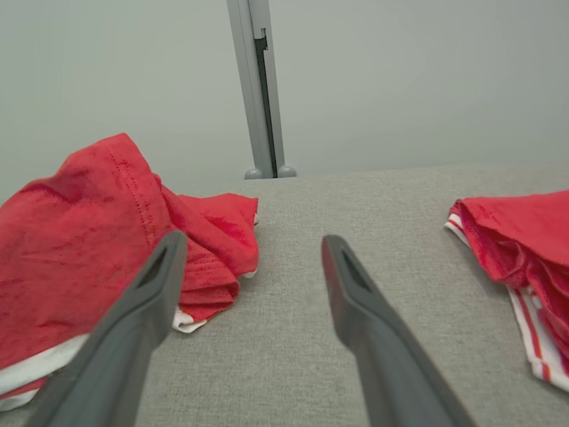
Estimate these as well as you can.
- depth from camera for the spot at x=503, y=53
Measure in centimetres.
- 57.7 centimetres
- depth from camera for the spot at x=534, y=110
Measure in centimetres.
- 62.1 centimetres
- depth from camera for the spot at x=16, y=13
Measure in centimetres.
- 58.4 centimetres
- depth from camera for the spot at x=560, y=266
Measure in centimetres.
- 19.4 centimetres
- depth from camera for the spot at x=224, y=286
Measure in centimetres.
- 23.4 centimetres
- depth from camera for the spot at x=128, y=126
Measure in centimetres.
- 68.7 centimetres
